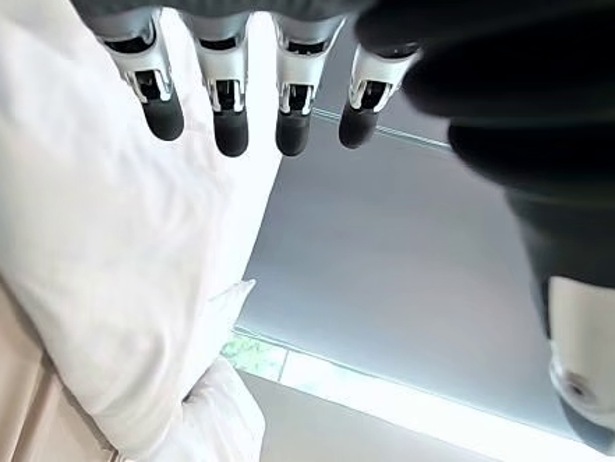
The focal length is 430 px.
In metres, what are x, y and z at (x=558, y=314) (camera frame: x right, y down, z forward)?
(0.049, 0.016, 0.087)

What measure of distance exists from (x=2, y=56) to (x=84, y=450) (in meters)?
0.480

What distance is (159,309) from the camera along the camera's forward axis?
0.454m

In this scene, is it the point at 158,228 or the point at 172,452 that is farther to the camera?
the point at 172,452

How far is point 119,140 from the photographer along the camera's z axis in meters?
0.319

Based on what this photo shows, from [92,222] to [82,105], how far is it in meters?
0.087

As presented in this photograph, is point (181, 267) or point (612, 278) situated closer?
point (612, 278)

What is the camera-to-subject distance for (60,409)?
16.97 inches

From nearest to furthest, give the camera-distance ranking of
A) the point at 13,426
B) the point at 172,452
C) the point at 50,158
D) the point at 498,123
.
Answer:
the point at 498,123 < the point at 50,158 < the point at 13,426 < the point at 172,452

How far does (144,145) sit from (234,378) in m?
1.112

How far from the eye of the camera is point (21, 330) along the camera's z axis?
340 mm

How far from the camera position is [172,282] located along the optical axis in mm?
453

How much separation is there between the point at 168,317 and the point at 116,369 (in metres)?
0.072

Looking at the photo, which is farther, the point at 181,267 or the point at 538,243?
the point at 181,267

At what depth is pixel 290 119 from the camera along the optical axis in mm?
167

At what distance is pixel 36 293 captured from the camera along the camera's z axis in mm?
321

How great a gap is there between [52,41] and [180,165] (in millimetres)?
161

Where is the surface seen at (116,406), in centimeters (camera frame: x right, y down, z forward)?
(-22.5, 20.7, 50.1)

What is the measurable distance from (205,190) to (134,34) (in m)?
0.381

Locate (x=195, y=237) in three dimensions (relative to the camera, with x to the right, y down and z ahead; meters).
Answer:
(-0.121, 0.008, 0.465)

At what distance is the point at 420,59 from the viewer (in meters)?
0.073

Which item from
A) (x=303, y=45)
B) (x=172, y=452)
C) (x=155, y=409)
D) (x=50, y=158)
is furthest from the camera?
(x=172, y=452)

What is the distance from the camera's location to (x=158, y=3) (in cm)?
8.3
